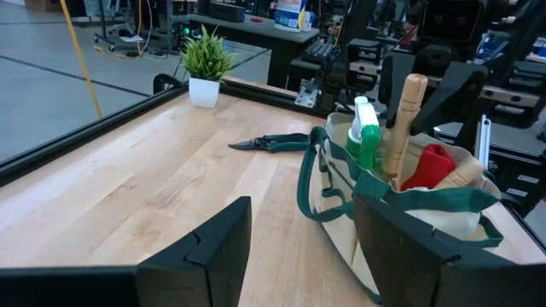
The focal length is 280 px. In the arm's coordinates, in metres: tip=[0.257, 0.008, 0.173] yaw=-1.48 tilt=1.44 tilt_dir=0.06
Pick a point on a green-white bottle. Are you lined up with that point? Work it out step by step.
Green-white bottle: at (365, 136)
Spot straight below the gripper: below the picture
Offset right in the picture ~ 0.068 m
Offset up in the picture ~ 0.123 m
Picture right, in the arm's axes = (cos(yaw), sin(yaw)) = (cos(-1.48), sin(-1.48)) = (0.091, -0.996)
Picture up, in the arm's axes = (-sin(yaw), cos(yaw)) = (0.996, 0.091)
Move = offset right * picture right + offset up * picture up = 0.068 * (0.091, -0.996) + 0.123 * (0.996, 0.091) = (0.129, -0.057) m
Goal = tip + move = (0.257, 0.008) + (0.129, -0.057) = (0.386, -0.049) m
Length of the move = sqrt(0.129**2 + (-0.057)**2) = 0.141 m
Lined up (within 0.02 m)? 0.141 >= 0.02, so no
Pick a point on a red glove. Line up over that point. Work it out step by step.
Red glove: at (431, 166)
Spot straight below the gripper: below the picture
Offset right in the picture ~ 0.167 m
Offset up in the picture ~ 0.165 m
Picture right, in the arm's axes = (cos(yaw), sin(yaw)) = (cos(-1.48), sin(-1.48)) = (0.091, -0.996)
Picture up, in the arm's axes = (-sin(yaw), cos(yaw)) = (0.996, 0.091)
Move = offset right * picture right + offset up * picture up = 0.167 * (0.091, -0.996) + 0.165 * (0.996, 0.091) = (0.180, -0.151) m
Goal = tip + move = (0.257, 0.008) + (0.180, -0.151) = (0.437, -0.143) m
Length of the move = sqrt(0.180**2 + (-0.151)**2) = 0.235 m
Already lined up (within 0.02 m)? 0.235 >= 0.02, so no
